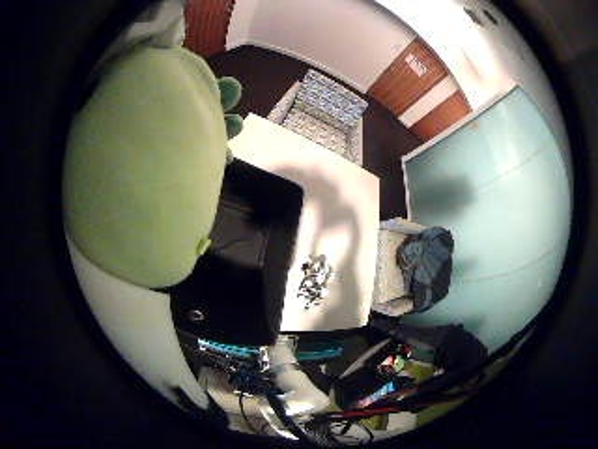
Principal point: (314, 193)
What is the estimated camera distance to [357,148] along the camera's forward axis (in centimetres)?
114.0

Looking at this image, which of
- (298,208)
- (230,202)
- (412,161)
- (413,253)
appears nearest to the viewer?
(298,208)

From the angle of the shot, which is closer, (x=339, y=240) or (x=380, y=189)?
(x=339, y=240)

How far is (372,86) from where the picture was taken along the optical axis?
10.502 ft

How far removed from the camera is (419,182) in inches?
86.11

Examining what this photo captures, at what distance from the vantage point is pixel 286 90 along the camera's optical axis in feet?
6.550

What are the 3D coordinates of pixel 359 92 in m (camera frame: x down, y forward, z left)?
(-2.754, 3.307, -1.215)

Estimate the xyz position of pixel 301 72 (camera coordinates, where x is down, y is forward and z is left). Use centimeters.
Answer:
(-264.2, 249.6, 32.3)

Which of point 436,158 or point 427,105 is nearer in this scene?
point 436,158

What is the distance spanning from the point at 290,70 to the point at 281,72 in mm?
315

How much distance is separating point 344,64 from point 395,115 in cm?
217.4

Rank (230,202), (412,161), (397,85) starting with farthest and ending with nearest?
(397,85) → (412,161) → (230,202)

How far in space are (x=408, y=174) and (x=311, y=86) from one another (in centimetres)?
243.3

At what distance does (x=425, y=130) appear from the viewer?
370.7 centimetres

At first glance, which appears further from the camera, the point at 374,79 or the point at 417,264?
the point at 374,79

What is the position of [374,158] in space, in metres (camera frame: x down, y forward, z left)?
(-0.575, 2.296, -1.018)

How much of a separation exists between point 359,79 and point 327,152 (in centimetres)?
391.1

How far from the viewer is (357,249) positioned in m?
0.589

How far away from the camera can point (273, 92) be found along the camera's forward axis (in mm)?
1854

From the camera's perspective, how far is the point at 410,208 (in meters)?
2.219

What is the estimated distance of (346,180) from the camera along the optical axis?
2.308 feet

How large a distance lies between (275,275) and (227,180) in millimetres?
230

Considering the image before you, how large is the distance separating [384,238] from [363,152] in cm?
153.4
